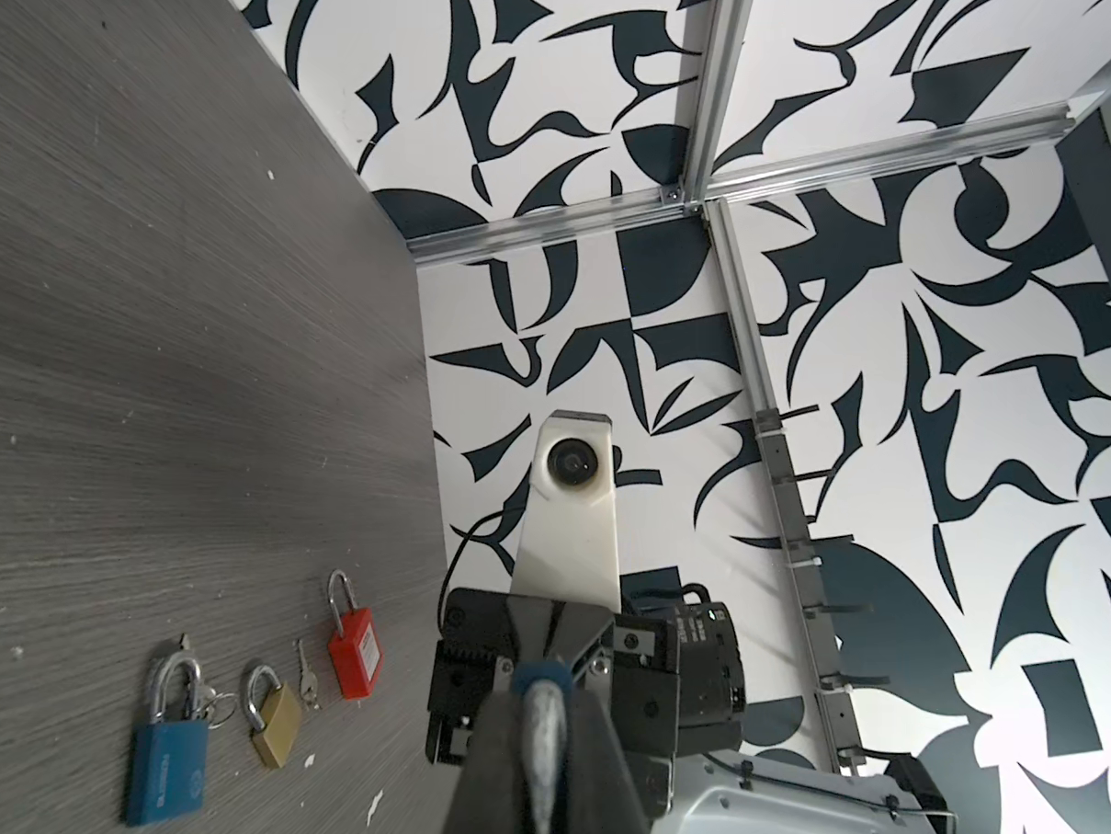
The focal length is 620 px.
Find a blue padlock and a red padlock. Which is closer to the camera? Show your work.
Blue padlock: at (167, 780), depth: about 25.9 cm
Red padlock: at (357, 642), depth: about 45.0 cm
Comparison: 25.9 < 45.0
Closer to the camera: blue padlock
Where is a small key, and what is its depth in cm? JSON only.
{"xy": [308, 676], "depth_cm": 41.0}
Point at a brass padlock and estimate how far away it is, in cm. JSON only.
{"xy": [271, 714], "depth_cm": 35.0}
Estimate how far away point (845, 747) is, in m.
0.719
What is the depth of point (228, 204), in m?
0.410
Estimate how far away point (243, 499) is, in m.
0.371
